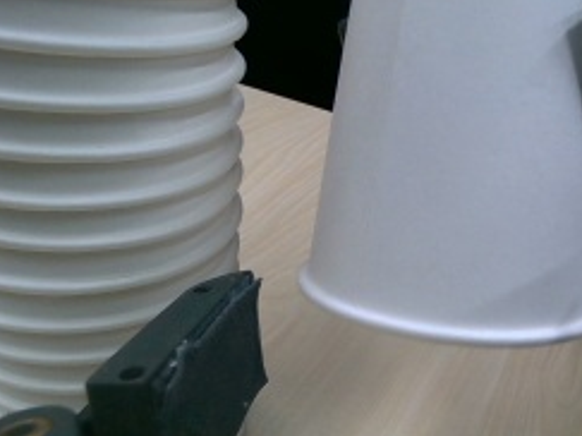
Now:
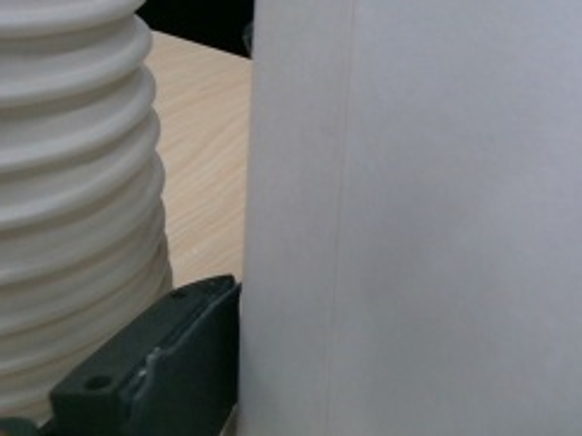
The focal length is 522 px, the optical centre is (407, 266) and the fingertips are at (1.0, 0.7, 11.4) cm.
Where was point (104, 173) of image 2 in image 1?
[194, 210]
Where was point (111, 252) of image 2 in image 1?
[199, 272]
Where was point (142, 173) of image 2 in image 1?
[225, 209]
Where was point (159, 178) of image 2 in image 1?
[234, 213]
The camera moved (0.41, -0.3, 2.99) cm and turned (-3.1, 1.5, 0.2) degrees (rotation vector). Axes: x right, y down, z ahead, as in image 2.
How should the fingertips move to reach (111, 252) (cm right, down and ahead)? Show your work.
Match in image 1: (199, 272)
Lens distortion: small
Corrected for the turn = (199, 272) rotated by (3.1, -1.5, -0.2) degrees = (183, 244)
Shift in x = 183 - 111 = 72 px
Pixels from centre = 183 - 407 = -224 px
Depth = (focal length × move right - pixels from centre × move ahead) / shift = (522 × 0.41 - (-224) × 2.99) / 72 = (214.02 - (-669.76)) / 72 = 883.78 / 72 = 12.3 cm
Right of the camera = (x - centre x) × depth / focal length = (111 - 407) × 12.3 / 522 = -7.0 cm
Down from the camera = (y - centre y) × depth / focal length = (252 - 266) × 12.3 / 522 = -0.3 cm
From the fingertips = (right, down, depth) - fingertips = (-7.0, -0.3, 12.3) - (1.0, 0.7, 11.4) = (-8.0, -1.0, 0.9) cm
Would closing now pinch that exact spot? no
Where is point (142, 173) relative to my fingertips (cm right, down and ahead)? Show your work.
Match in image 1: (225, 209)
Lens distortion: small
Corrected for the turn = (225, 209) rotated by (3.1, -1.5, -0.2) degrees = (208, 180)
Shift in x = 208 - 142 = 66 px
Pixels from centre = 208 - 407 = -199 px
Depth = (focal length × move right - pixels from centre × move ahead) / shift = (522 × 0.41 - (-199) × 2.99) / 66 = (214.02 - (-595.01)) / 66 = 809.03 / 66 = 12.3 cm
Right of the camera = (x - centre x) × depth / focal length = (142 - 407) × 12.3 / 522 = -6.2 cm
Down from the camera = (y - centre y) × depth / focal length = (173 - 266) × 12.3 / 522 = -2.2 cm
From the fingertips = (right, down, depth) - fingertips = (-6.2, -2.2, 12.3) - (1.0, 0.7, 11.4) = (-7.2, -2.9, 0.9) cm
Would closing now pinch that exact spot? no
